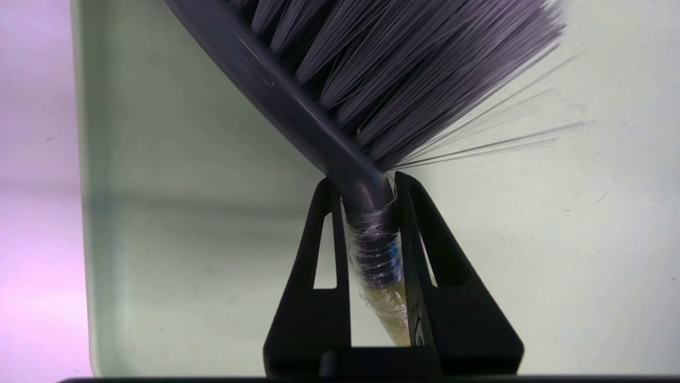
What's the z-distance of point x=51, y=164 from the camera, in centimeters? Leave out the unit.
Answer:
12.7
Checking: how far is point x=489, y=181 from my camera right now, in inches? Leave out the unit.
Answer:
5.5
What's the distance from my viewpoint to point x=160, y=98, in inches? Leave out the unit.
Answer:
4.8
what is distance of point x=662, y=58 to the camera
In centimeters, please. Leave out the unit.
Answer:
13.0
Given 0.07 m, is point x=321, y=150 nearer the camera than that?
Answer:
no
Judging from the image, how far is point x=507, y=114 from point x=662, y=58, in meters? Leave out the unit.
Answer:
0.062
